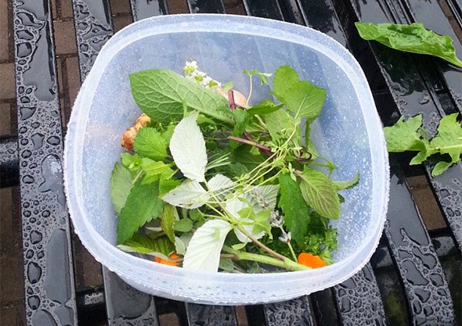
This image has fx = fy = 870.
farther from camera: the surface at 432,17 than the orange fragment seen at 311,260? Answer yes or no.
yes
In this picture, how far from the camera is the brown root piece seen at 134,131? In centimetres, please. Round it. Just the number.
52
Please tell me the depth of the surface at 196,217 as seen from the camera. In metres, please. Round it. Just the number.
0.49
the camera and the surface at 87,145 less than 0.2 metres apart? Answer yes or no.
no
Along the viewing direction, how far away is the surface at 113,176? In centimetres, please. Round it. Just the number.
50
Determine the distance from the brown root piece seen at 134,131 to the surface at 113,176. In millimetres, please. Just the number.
34
